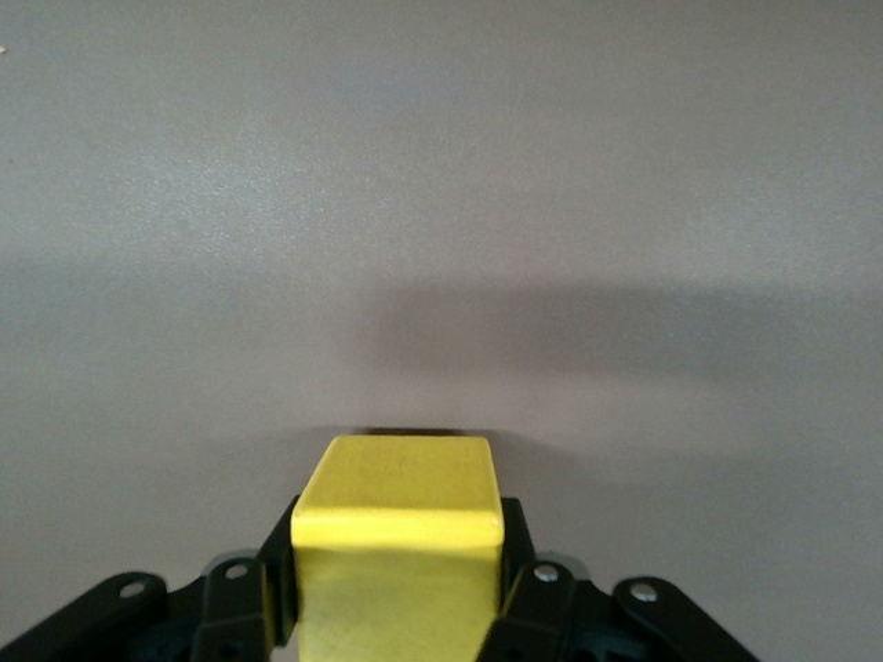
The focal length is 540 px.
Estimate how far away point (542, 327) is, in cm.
17.5
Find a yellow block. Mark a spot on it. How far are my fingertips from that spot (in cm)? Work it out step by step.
Where the fingertips would meet: pixel (409, 527), depth ≈ 16.4 cm
Yellow block: pixel (396, 520), depth ≈ 13.0 cm
Forward = object depth - fingertip depth = 13.0 - 16.4 = -3.4 cm
Right of the fingertips ≈ -0.1 cm
Down from the fingertips ≈ -1.4 cm
Straight-line distance = √(forward² + right² + down²) = √((-3.4)² + (-0.1)² + (-1.4)²) = 3.7 cm
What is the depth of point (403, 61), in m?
0.17
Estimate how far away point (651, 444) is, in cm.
17.9
